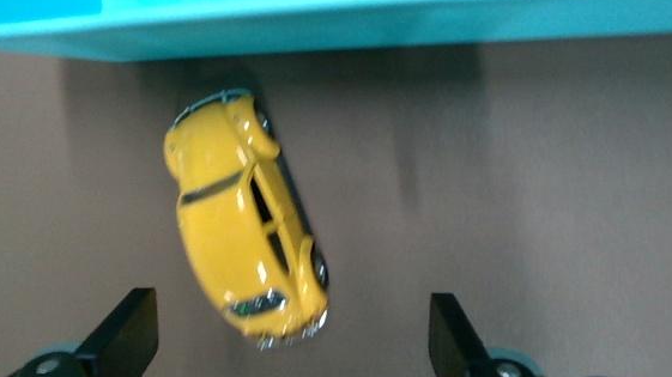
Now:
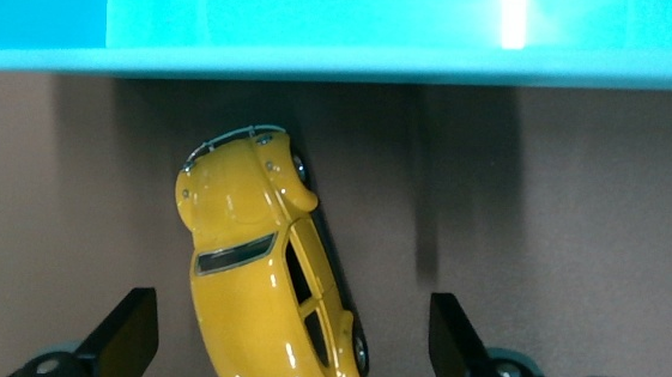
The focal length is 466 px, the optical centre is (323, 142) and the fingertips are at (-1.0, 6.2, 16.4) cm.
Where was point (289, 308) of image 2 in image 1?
[254, 227]
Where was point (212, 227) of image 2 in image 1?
[193, 173]
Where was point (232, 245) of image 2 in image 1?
[209, 185]
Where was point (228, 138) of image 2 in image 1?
[205, 103]
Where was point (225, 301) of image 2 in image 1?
[204, 224]
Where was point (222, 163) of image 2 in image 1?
[199, 121]
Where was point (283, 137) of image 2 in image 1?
[248, 97]
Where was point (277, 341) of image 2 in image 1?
[245, 253]
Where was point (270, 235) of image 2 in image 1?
[237, 173]
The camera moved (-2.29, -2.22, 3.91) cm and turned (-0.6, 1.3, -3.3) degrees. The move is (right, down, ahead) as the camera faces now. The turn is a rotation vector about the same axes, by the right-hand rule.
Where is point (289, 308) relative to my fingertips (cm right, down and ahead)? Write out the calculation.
In image 1: (254, 227)
Lens distortion: small
With the camera's turn undone = (254, 227) rotated by (0.6, -1.3, 3.3) degrees = (239, 218)
Shift in y = 218 - 308 = -90 px
Pixels from centre = 218 - 142 = 76 px
Depth = (focal length * move down - pixels from centre * move ahead) / shift = (466 * (-2.22) - 76 * 3.91) / (-90) = (-1034.52 - 297.16) / (-90) = -1331.68 / (-90) = 14.8 cm
Right of the camera = (x - centre x) * depth / focal length = (289 - 323) * 14.8 / 466 = -1.1 cm
Down from the camera = (y - centre y) * depth / focal length = (308 - 142) * 14.8 / 466 = 5.3 cm
Offset = (right, down, depth) - fingertips = (-1.1, 5.3, 14.8) - (-1.0, 6.2, 16.4) = (-0.1, -0.9, -1.6) cm
If I closed now, would that point be between the fingertips? maybe
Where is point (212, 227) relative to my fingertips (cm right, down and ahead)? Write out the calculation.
In image 1: (193, 173)
Lens distortion: small
With the camera's turn undone = (193, 173) rotated by (0.6, -1.3, 3.3) degrees = (180, 160)
Shift in y = 160 - 227 = -67 px
Pixels from centre = 160 - 142 = 18 px
Depth = (focal length * move down - pixels from centre * move ahead) / shift = (466 * (-2.22) - 18 * 3.91) / (-67) = (-1034.52 - 70.38) / (-67) = -1104.9 / (-67) = 16.5 cm
Right of the camera = (x - centre x) * depth / focal length = (212 - 323) * 16.5 / 466 = -3.9 cm
Down from the camera = (y - centre y) * depth / focal length = (227 - 142) * 16.5 / 466 = 3.0 cm
Offset = (right, down, depth) - fingertips = (-3.9, 3.0, 16.5) - (-1.0, 6.2, 16.4) = (-2.9, -3.2, 0.1) cm
If I closed now, would that point be between the fingertips? no
